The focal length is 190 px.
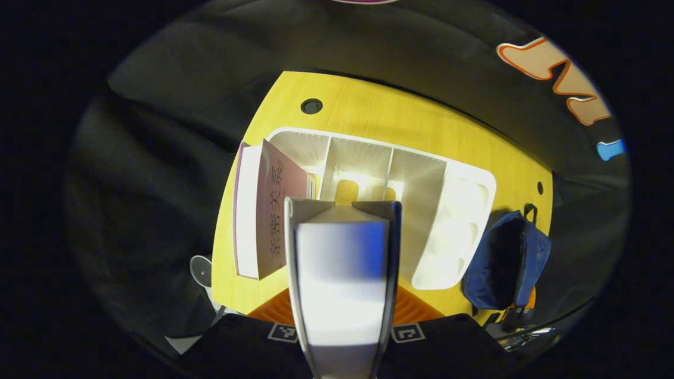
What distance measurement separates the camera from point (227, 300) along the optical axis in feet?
1.213

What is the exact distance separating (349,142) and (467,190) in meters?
0.191

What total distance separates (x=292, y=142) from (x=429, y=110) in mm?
392

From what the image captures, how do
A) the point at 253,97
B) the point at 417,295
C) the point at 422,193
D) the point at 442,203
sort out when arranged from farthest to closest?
the point at 253,97, the point at 417,295, the point at 422,193, the point at 442,203

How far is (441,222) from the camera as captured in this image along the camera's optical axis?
237mm

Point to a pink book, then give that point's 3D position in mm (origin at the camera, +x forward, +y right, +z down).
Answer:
(266,214), at (175, -69, 27)

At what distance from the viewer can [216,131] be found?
0.531m

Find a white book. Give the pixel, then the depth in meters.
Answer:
[339, 291], 0.057 meters

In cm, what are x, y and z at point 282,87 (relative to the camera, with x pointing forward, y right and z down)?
(43.4, -15.2, -31.5)

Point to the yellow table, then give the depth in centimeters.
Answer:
(381, 116), 42.6 centimeters

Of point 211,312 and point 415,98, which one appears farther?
point 211,312

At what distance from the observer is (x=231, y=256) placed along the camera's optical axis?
15.27 inches

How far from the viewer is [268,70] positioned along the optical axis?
39.1 cm

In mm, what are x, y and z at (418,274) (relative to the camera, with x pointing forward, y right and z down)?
(248, 126, 148)

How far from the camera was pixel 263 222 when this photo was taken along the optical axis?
0.169 meters

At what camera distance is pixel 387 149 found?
235 mm

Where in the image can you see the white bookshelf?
(381, 178)

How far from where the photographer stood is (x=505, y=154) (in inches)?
16.69

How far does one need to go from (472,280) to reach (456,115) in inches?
20.85

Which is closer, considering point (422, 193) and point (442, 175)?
point (442, 175)

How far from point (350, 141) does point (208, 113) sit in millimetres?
478

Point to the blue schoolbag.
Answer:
[509, 261]
